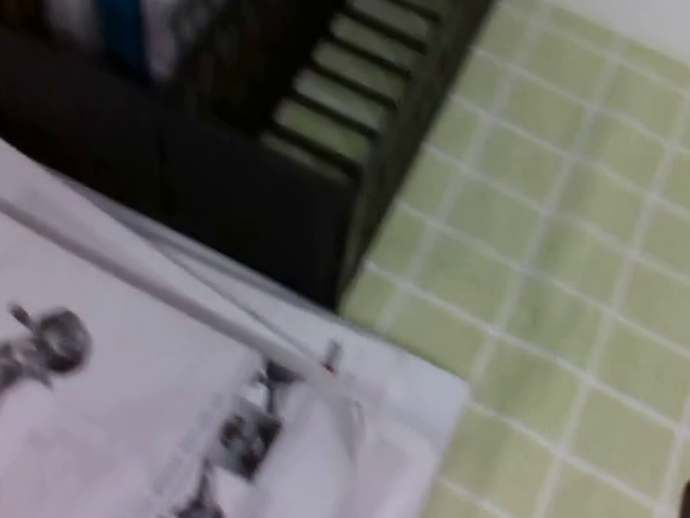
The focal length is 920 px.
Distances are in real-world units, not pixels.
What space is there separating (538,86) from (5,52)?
294 mm

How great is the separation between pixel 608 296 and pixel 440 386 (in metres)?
0.114

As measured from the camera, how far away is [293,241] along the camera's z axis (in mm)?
388

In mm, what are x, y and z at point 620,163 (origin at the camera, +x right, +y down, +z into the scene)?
(154, -53, 514)

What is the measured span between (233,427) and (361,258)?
134mm

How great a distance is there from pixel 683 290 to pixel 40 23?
0.336 m

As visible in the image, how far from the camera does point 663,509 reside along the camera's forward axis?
1.345 ft

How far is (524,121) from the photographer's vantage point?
0.519 meters

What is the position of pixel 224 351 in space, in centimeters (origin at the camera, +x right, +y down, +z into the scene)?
(-4.5, 3.4, 34.3)

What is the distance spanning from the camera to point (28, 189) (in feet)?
1.192

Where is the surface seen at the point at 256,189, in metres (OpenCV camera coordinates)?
(-0.035, -0.028, 0.369)

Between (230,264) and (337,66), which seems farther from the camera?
(337,66)

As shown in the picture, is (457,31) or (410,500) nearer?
(410,500)

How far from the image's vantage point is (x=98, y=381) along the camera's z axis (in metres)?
0.331

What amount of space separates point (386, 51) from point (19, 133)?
0.688 ft

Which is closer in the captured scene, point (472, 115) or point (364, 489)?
point (364, 489)

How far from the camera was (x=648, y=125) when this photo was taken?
53.1cm

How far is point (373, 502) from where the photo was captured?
0.362 m

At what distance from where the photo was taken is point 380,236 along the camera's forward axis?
0.464 m

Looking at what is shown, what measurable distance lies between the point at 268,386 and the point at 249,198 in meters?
0.082

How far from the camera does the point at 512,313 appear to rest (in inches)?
17.80
